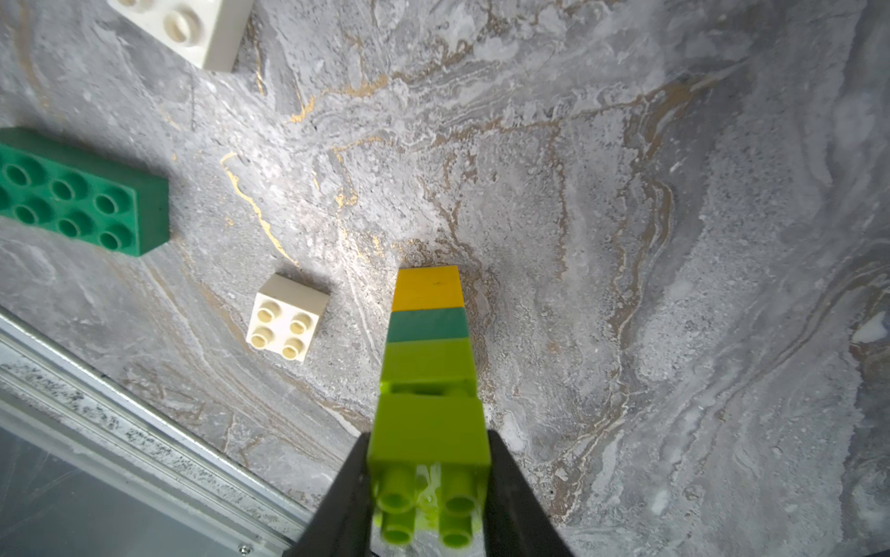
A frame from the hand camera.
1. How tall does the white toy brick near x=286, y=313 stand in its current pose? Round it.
0.02 m.
